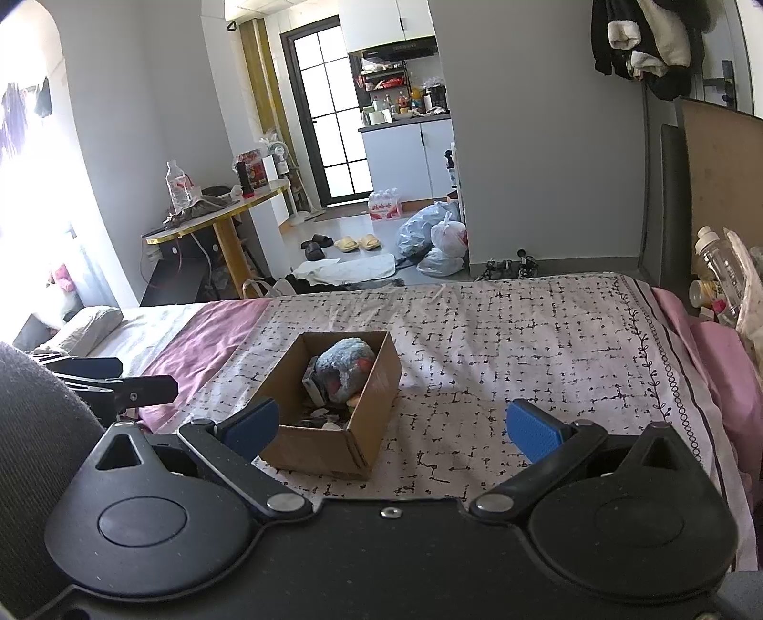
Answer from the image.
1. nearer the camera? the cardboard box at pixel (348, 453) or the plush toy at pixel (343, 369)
Should be the cardboard box.
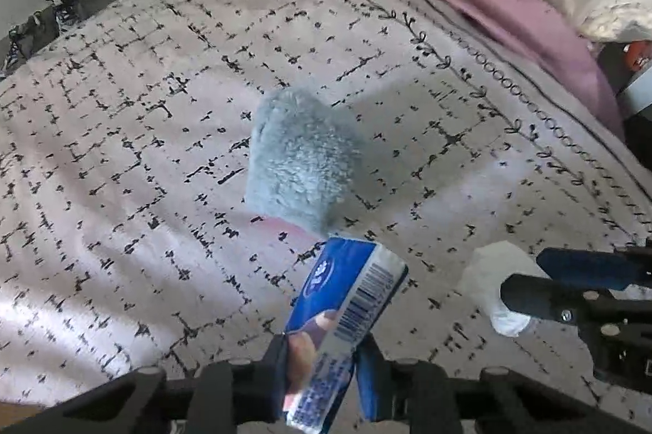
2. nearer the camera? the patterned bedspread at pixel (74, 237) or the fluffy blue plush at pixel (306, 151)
Should be the fluffy blue plush.
